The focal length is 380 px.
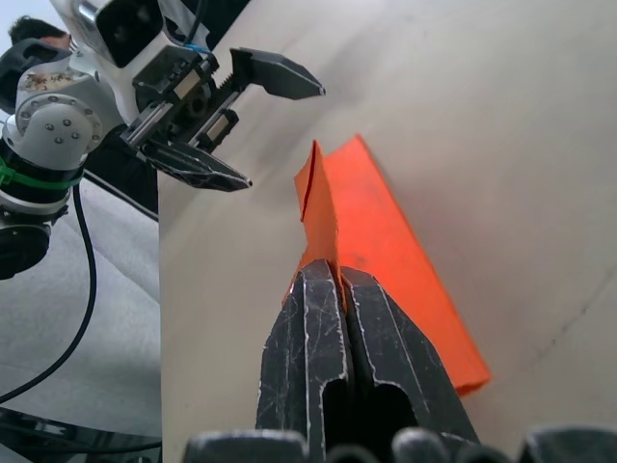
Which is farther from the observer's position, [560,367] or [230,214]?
[230,214]

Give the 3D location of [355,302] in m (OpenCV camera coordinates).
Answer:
(0.009, 0.014, 0.074)

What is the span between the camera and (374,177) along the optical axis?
7.58 inches

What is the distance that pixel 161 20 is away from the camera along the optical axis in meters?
0.216

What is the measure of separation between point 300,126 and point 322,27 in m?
0.133

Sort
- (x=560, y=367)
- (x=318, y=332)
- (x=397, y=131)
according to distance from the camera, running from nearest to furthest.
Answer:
1. (x=318, y=332)
2. (x=560, y=367)
3. (x=397, y=131)

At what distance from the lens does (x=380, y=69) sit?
0.814ft

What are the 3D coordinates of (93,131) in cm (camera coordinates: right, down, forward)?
(-16.1, -7.2, 27.8)

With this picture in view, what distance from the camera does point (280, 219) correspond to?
243mm

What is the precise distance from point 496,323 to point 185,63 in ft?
0.685

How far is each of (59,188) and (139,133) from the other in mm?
132

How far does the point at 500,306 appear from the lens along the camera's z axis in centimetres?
12.2

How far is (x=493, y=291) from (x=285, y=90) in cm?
17.5

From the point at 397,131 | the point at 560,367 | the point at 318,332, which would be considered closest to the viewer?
the point at 318,332

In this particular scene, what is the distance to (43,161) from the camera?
0.273 meters

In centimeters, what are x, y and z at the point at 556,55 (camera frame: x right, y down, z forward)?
(10.4, -7.3, 15.8)

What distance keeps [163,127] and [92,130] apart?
0.092 metres

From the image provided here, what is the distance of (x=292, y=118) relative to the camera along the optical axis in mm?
301

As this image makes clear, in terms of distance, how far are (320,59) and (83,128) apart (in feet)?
0.635

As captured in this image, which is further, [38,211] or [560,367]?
[38,211]

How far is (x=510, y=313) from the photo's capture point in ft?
0.392

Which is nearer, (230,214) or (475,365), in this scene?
(475,365)

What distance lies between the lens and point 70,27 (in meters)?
0.213
